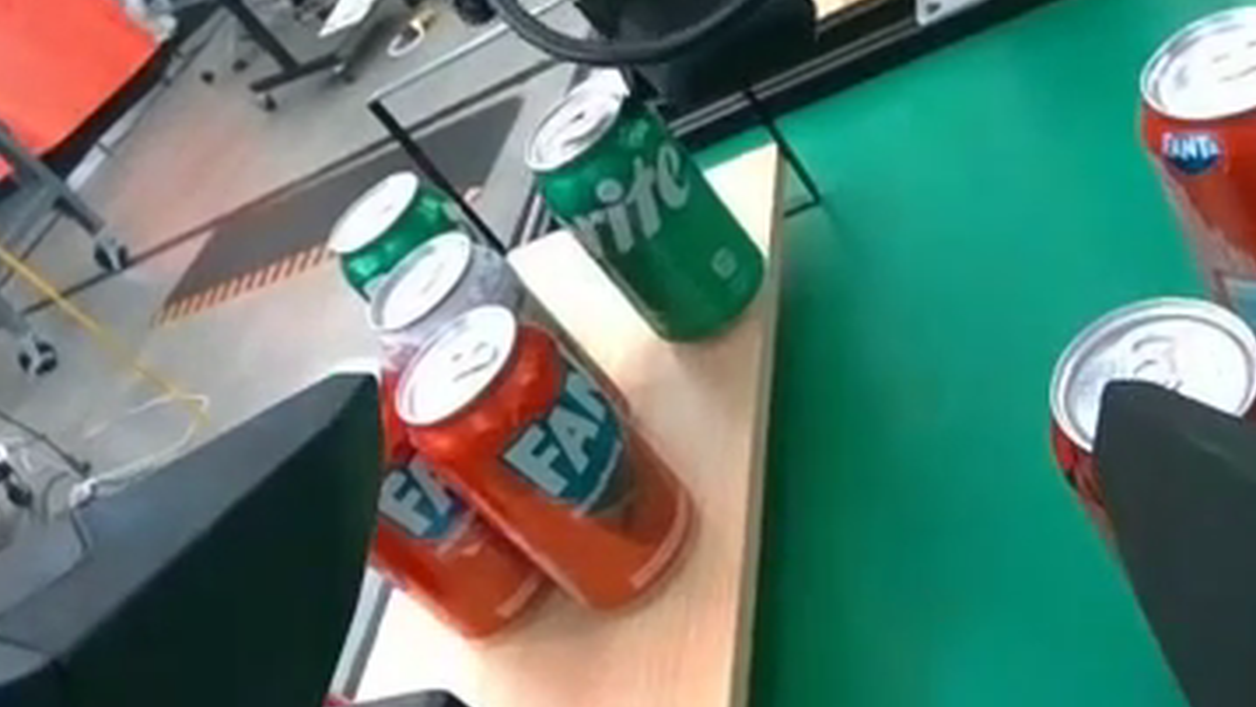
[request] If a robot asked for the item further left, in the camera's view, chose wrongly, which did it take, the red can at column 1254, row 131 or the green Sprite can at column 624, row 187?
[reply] The red can.
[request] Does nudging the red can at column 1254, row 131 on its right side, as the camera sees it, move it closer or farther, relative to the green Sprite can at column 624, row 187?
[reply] Closer.
